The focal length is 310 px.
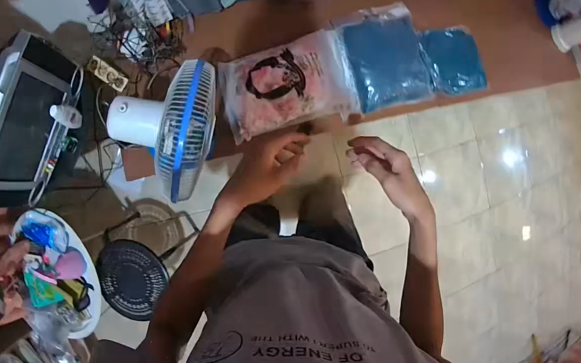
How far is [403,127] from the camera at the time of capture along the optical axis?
55.81 inches

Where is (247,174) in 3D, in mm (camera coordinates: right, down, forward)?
(-57, -9, 409)

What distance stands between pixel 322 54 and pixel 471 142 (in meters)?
1.02

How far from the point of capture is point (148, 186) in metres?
1.29

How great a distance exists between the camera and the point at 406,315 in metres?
0.41

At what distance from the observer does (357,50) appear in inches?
37.50

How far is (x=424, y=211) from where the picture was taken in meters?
0.39

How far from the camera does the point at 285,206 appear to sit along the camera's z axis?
1825 mm

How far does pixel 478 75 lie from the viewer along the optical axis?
1.05 metres

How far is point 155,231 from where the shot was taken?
135.7 centimetres

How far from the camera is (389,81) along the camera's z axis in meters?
0.95

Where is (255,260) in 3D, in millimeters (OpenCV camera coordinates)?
(-51, 113, 436)

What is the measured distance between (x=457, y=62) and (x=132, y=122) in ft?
3.65

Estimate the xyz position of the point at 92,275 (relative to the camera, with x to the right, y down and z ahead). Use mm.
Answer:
(-638, 312, 819)
